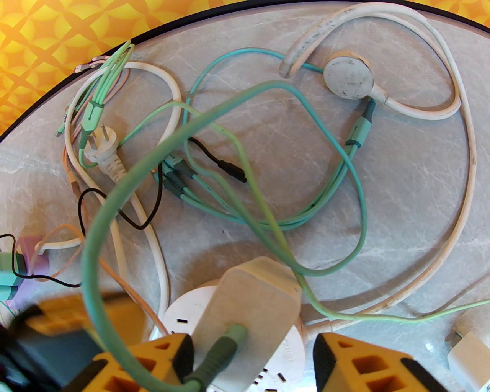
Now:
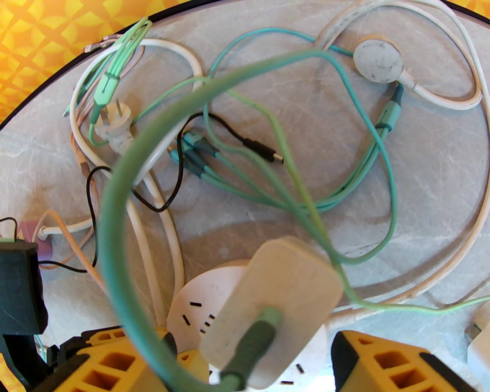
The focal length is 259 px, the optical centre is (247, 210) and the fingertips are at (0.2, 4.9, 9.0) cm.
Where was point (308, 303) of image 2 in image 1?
[269, 321]
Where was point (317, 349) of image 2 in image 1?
[296, 359]
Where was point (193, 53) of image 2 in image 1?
[174, 76]
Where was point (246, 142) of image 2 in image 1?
[221, 164]
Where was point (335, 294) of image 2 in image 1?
[292, 313]
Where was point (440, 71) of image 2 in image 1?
[416, 81]
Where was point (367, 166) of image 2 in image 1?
[336, 183]
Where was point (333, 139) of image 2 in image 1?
[304, 158]
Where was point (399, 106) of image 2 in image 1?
[369, 121]
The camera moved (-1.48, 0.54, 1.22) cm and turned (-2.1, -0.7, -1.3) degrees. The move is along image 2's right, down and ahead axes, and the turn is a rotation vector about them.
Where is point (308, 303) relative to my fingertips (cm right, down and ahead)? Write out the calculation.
Same point in image 1: (269, 321)
Lens distortion: too large to triangulate
Depth by eye ≈ 8.9 cm
Right of the camera ≈ 2.2 cm
Down from the camera ≈ 3.4 cm
From the fingertips = (right, down, depth) − fingertips = (2.2, 3.4, 8.9) − (0.2, 4.9, 9.0) = (2.0, -1.5, -0.1) cm
Between the fingers? maybe
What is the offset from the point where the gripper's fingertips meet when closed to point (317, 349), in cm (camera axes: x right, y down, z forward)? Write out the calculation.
Same point in image 1: (296, 359)
Lens distortion: too large to triangulate
Depth by eye ≈ 12.6 cm
Right of the camera ≈ 3.9 cm
Down from the camera ≈ 7.9 cm
From the fingertips = (right, down, depth) − fingertips = (3.9, 7.9, 12.6) − (0.2, 4.9, 9.0) = (3.7, 3.0, 3.6) cm
Between the fingers? no
